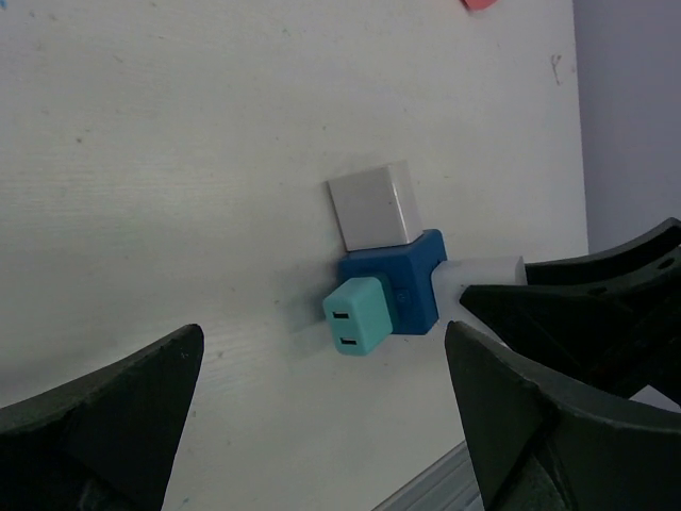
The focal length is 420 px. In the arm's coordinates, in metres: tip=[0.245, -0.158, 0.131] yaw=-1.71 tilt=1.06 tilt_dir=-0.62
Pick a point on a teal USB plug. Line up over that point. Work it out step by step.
Teal USB plug: pixel (355, 309)
Where the gripper would land: (195, 306)
Offset right in the image ≈ 0.076 m
Offset up in the image ≈ -0.001 m
Image right, in the arm's axes = (cos(yaw), sin(yaw)) = (cos(-1.71), sin(-1.71)) = (-0.139, -0.990)
Image up, in the arm's axes = (-sin(yaw), cos(yaw)) = (0.990, -0.139)
Move = offset right × image right + offset up × image up = 0.076 × (-0.139, -0.990) + (-0.001) × (0.990, -0.139) = (-0.012, -0.075) m
New position = tip + move = (0.245, -0.158) + (-0.012, -0.075) = (0.233, -0.233) m
Length of the move = √((-0.012)² + (-0.075)²) = 0.076 m
Already lined up (within 0.02 m)? 0.076 ≥ 0.02, so no
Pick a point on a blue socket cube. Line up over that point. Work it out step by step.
Blue socket cube: pixel (405, 265)
Where the gripper would land: (195, 306)
Offset right in the image ≈ 0.114 m
Offset up in the image ≈ 0.025 m
Image right, in the arm's axes = (cos(yaw), sin(yaw)) = (cos(-1.71), sin(-1.71)) = (-0.139, -0.990)
Image up, in the arm's axes = (-sin(yaw), cos(yaw)) = (0.990, -0.139)
Move = offset right × image right + offset up × image up = 0.114 × (-0.139, -0.990) + 0.025 × (0.990, -0.139) = (0.009, -0.116) m
New position = tip + move = (0.245, -0.158) + (0.009, -0.116) = (0.254, -0.274) m
Length of the move = √(0.009² + (-0.116)²) = 0.116 m
Already lined up (within 0.02 m)? 0.116 ≥ 0.02, so no
